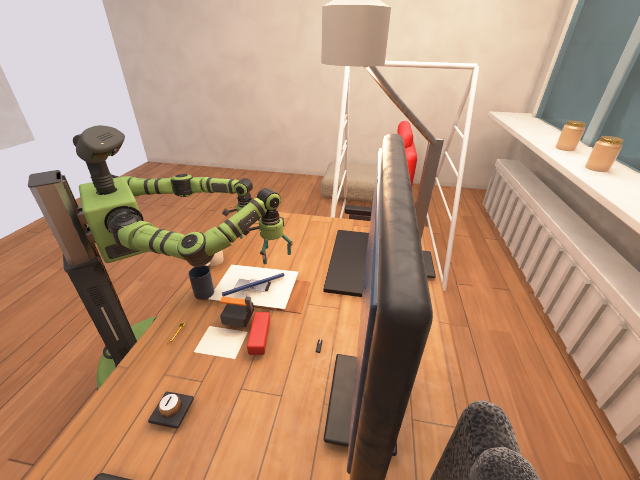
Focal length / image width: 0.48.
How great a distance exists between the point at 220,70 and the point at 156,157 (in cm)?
165.1

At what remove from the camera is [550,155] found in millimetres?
2088

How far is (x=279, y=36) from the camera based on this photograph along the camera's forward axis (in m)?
3.539

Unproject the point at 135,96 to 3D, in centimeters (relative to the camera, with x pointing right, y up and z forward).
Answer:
(-243.4, 189.3, 419.0)

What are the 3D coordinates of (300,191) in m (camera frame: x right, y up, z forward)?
(-0.239, 0.594, 3.889)

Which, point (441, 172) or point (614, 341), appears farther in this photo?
point (441, 172)

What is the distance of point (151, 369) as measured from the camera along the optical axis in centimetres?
95.9

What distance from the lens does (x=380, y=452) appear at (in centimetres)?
40.4

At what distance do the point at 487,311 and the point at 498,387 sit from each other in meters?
0.609

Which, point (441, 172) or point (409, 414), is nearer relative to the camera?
point (409, 414)

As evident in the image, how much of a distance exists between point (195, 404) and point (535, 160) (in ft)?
11.907

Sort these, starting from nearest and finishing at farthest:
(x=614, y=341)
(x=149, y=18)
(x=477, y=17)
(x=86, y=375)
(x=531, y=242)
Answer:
(x=614, y=341) → (x=86, y=375) → (x=531, y=242) → (x=477, y=17) → (x=149, y=18)

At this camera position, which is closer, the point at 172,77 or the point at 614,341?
the point at 614,341

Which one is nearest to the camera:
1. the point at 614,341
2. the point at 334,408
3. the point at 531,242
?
the point at 334,408

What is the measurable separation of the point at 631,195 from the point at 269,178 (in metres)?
3.502

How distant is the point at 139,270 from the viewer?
255.1 centimetres

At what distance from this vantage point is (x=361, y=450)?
0.419 m

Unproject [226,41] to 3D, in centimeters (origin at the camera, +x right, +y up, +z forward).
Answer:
(-107.7, 228.6, 365.7)

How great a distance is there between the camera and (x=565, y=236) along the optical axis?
6.630 feet

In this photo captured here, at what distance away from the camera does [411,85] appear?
3.573 m

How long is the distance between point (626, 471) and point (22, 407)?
289.7 centimetres

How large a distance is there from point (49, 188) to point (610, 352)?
2.505m

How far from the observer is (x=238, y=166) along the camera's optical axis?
447.5 cm
